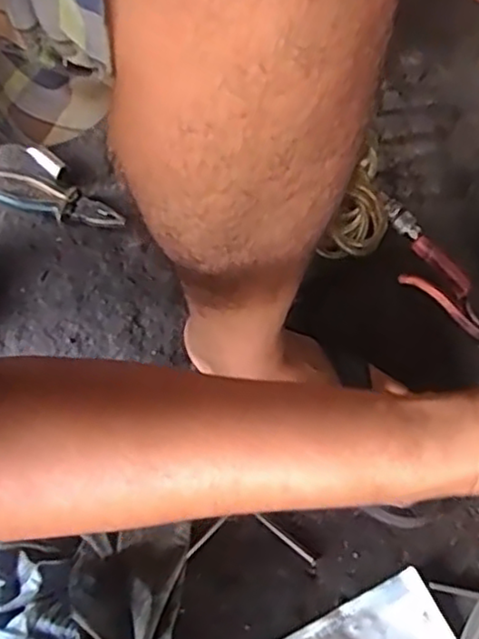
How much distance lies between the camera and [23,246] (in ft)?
2.571

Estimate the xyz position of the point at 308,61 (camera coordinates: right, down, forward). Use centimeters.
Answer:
(2.1, -7.6, 21.2)

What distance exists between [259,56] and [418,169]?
25.65 inches

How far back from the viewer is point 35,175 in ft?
2.715

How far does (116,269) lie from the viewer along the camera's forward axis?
0.762 meters

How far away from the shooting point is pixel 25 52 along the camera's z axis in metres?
0.257

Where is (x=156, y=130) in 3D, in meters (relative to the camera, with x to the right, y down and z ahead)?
(-0.031, -0.068, 0.256)

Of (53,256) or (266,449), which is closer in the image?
(266,449)

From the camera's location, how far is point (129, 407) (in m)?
0.310

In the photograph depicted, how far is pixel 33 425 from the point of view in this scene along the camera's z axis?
0.306 m

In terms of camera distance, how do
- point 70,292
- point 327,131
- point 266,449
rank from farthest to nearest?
1. point 70,292
2. point 266,449
3. point 327,131

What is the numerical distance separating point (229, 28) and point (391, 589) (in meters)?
0.495

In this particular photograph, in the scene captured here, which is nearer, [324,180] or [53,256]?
[324,180]

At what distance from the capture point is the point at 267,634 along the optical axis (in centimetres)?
55.6

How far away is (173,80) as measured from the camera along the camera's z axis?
22.9 cm

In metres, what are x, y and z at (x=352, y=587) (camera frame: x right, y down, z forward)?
(0.099, 0.236, 0.573)

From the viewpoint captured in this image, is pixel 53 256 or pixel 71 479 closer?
pixel 71 479

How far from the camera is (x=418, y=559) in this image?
581mm

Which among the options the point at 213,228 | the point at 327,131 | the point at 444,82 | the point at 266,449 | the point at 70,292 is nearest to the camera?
the point at 327,131

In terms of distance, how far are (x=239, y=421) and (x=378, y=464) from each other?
0.064 m

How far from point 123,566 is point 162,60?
0.459m

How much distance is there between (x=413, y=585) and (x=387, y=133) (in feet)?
1.794

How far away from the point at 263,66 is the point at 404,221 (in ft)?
1.666
